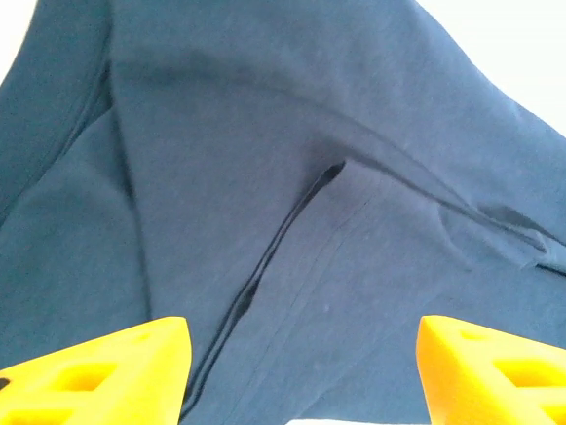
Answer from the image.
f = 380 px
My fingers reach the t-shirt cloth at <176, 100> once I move 46 mm left, 41 mm up and 74 mm forward.
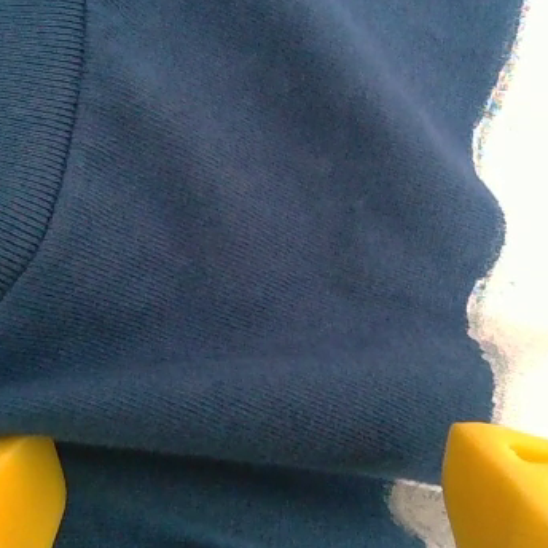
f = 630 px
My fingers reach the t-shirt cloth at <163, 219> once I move 12 mm left, 33 mm up and 14 mm forward.
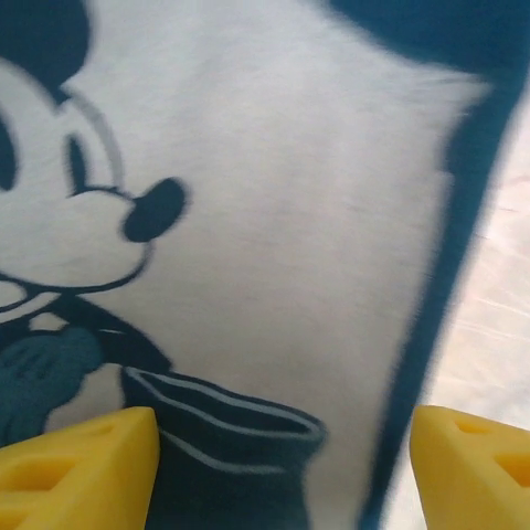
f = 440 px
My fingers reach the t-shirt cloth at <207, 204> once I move 20 mm left, 37 mm up and 40 mm forward.
